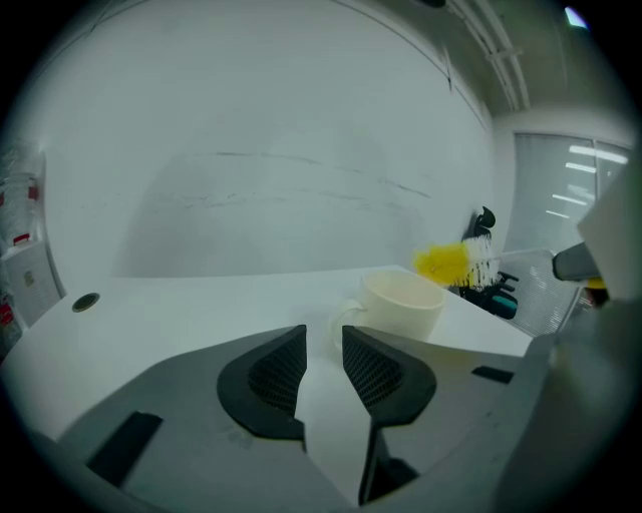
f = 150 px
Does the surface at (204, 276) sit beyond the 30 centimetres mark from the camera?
Yes

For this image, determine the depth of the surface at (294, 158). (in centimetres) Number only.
45.2

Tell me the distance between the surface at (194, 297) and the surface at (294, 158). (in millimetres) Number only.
478

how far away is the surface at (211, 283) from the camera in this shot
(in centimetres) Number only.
25.6

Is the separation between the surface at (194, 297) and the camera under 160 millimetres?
No

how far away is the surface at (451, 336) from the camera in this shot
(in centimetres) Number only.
19.5

